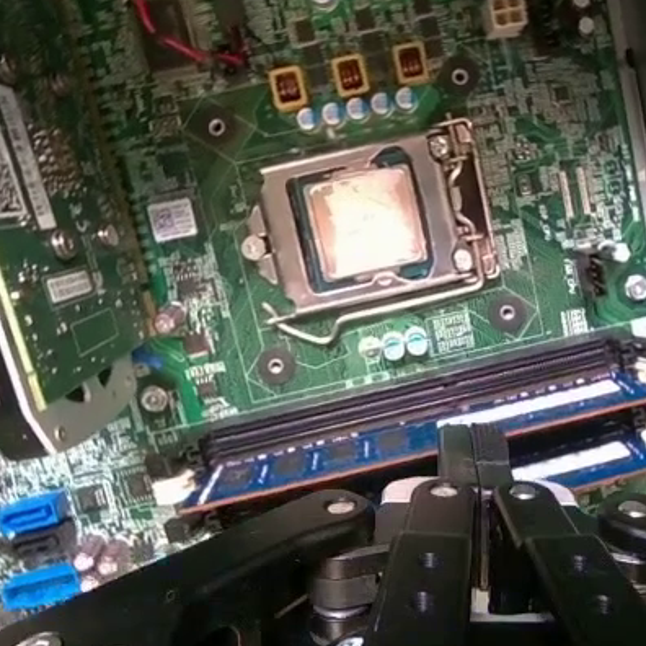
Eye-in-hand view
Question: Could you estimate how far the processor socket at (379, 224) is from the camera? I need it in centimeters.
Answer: roughly 19.5 centimetres

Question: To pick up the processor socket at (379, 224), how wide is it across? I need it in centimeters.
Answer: roughly 5.1 centimetres

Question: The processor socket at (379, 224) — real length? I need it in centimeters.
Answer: roughly 7.3 centimetres

